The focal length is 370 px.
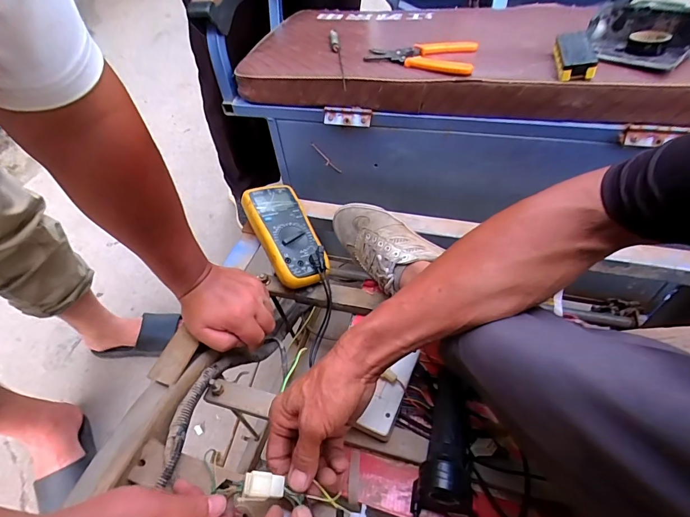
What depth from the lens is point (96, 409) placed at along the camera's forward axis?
0.871 metres

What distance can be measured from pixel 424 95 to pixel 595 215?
29.7 centimetres

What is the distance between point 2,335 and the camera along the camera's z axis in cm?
97.0

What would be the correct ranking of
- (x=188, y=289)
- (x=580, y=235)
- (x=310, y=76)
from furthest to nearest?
(x=310, y=76), (x=188, y=289), (x=580, y=235)

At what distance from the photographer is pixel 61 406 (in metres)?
0.796

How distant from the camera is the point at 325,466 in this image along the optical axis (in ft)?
1.179

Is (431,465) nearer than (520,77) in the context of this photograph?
Yes

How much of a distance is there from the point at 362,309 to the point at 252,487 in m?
0.267

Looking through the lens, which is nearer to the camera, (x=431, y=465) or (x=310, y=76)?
(x=431, y=465)

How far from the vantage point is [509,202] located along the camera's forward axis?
0.587 m

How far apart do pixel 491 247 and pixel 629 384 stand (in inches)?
5.79

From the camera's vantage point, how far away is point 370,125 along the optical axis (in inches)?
21.83

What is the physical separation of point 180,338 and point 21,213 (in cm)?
33.9

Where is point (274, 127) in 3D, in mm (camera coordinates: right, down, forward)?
(-117, -218, 613)

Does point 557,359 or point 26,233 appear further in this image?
point 26,233

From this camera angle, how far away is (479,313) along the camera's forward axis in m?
0.317

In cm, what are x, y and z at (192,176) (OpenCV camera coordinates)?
(-56.6, -30.5, 137.3)

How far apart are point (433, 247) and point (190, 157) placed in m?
1.245

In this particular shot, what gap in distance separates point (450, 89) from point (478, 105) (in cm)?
4.3

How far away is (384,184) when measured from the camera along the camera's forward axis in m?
0.635

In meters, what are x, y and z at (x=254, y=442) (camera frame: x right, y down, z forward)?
(-0.149, 0.305, 0.613)

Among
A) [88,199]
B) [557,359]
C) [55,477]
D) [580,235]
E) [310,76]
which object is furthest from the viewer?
[55,477]

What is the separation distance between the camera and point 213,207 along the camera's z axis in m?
1.276
